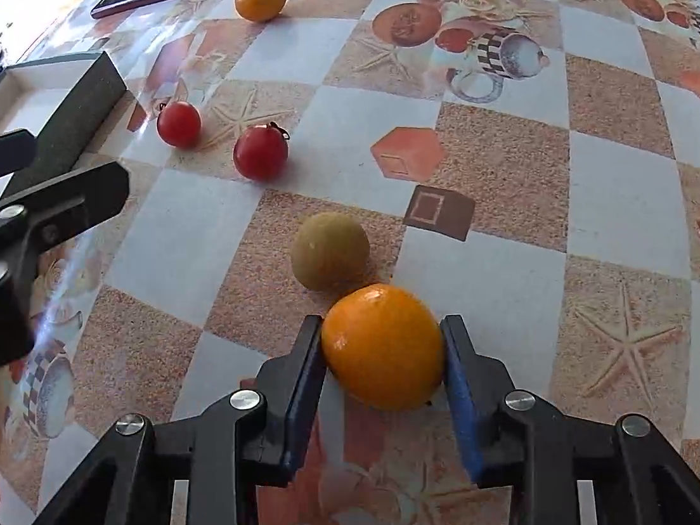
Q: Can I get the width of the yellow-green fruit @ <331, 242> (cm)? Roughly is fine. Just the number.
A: 3
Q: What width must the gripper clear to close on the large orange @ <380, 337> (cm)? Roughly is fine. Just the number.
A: 3
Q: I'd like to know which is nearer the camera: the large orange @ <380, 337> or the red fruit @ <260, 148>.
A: large orange
